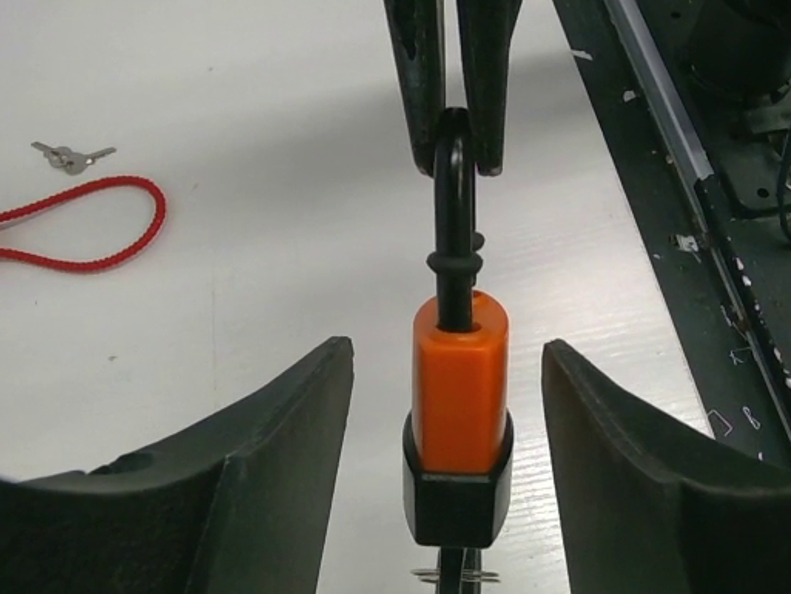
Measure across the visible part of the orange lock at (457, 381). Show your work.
Physical span ~ 1.8 cm
Endpoints: (414, 381), (506, 383)
Apparent span = sqrt((506 - 414)**2 + (383 - 381)**2) = 92 px
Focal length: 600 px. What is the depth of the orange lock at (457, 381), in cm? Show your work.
Distance from the camera = focal length * physical span / apparent span = 600 * 1.8 / 92 = 11.7 cm
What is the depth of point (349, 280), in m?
0.329
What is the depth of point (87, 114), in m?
0.389
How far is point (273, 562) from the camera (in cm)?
8.7
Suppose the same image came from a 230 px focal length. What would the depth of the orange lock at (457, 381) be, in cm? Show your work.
Distance from the camera = focal length * physical span / apparent span = 230 * 1.8 / 92 = 4.5 cm
